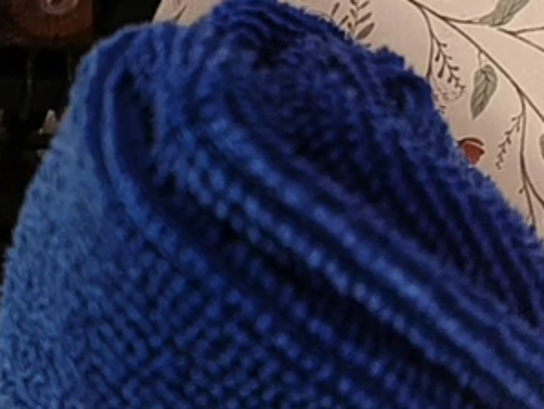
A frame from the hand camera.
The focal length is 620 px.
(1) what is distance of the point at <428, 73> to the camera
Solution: approximately 25.3cm
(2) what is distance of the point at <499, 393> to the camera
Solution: approximately 5.5cm
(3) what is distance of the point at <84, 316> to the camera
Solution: approximately 5.5cm
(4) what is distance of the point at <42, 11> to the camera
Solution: approximately 10.0cm
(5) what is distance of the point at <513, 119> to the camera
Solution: approximately 22.7cm
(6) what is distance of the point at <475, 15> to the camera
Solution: approximately 24.9cm
